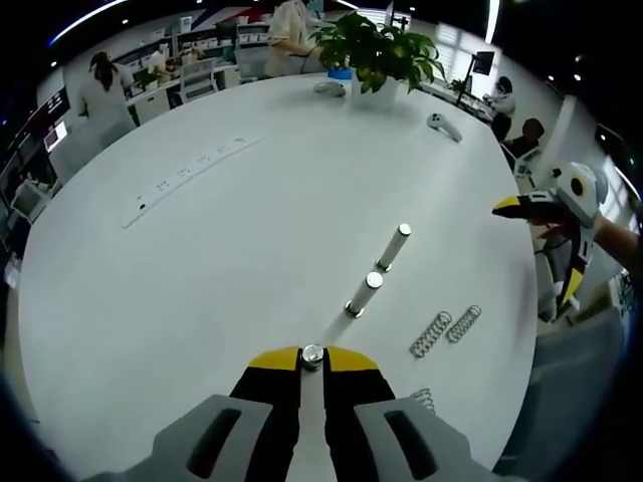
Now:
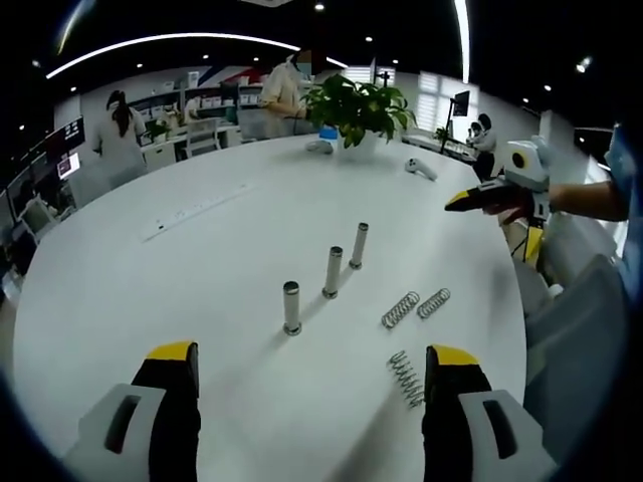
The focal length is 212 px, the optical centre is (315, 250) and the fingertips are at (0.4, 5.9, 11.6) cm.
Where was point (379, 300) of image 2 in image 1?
[408, 321]
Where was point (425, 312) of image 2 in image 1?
[455, 336]
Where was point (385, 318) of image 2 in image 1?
[415, 346]
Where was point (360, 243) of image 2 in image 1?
[394, 247]
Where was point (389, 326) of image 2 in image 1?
[419, 356]
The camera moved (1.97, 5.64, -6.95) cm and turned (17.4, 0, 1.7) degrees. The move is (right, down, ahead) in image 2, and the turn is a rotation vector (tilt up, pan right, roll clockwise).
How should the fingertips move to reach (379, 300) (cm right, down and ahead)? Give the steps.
Match in image 1: (408, 321)
Lens distortion: noticeable, but triangulation still works here
Corrected for the turn = (408, 321) rotated by (-17.4, 0, -1.7) degrees = (427, 400)
Disparity in y = 400 − 300 = 100 px
Pixels from centre = 400 − 250 = 150 px
Depth = (focal length × move down − pixels from centre × move ahead) ÷ disparity = (212 × 5.64 − 150 × (-6.95)) ÷ 100 = (1195.68 − (-1042.5)) ÷ 100 = 2238.18 ÷ 100 = 22.4 cm
Right of the camera ≈ 7.0 cm
Down from the camera ≈ 5.6 cm
From the fingertips = (right, down, depth) − fingertips = (7.0, 5.6, 22.4) − (0.4, 5.9, 11.6) = (6.6, -0.3, 10.8) cm
Would the fingertips close on that exact spot? no
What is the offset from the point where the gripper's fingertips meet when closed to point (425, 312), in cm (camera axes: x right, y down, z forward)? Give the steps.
Match in image 1: (455, 336)
Lens distortion: too large to triangulate
Estimated depth ≈ 19.3 cm
Right of the camera ≈ 11.4 cm
Down from the camera ≈ 6.5 cm
From the fingertips = (right, down, depth) − fingertips = (11.4, 6.5, 19.3) − (0.4, 5.9, 11.6) = (11.0, 0.6, 7.7) cm
Would the fingertips close on that exact spot? no
